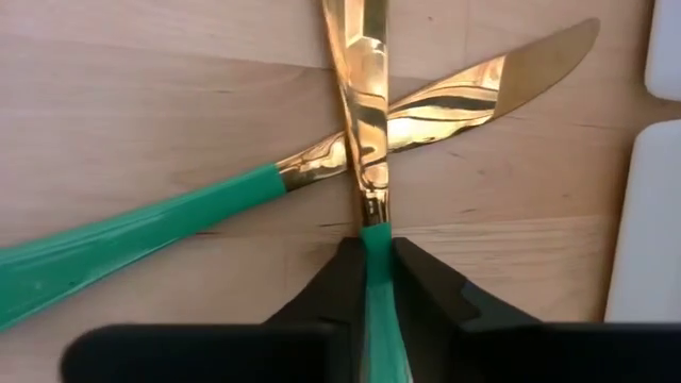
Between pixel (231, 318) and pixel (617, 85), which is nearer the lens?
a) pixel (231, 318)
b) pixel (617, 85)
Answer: a
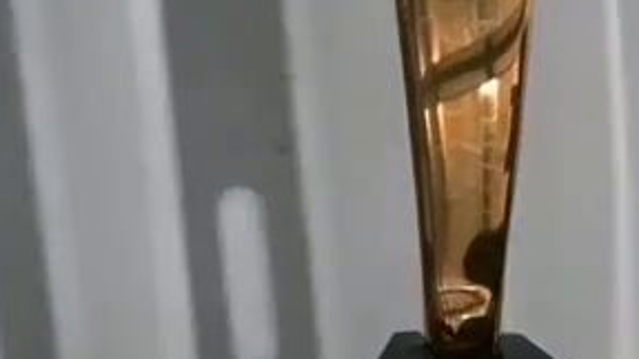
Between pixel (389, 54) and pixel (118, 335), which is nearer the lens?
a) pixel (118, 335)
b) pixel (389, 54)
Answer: a
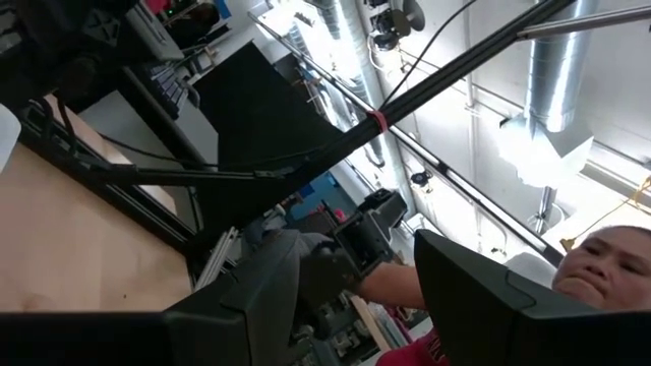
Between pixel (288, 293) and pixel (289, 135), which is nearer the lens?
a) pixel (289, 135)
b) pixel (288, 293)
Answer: b
